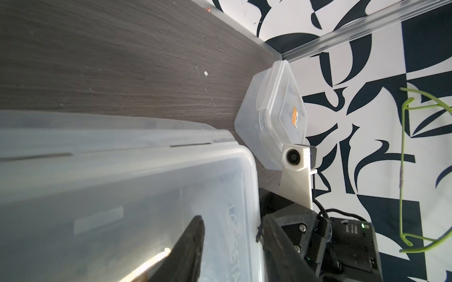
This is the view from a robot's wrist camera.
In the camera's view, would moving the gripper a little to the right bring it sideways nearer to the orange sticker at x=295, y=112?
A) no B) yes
B
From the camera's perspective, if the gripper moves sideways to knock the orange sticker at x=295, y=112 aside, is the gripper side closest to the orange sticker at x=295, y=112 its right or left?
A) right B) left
A
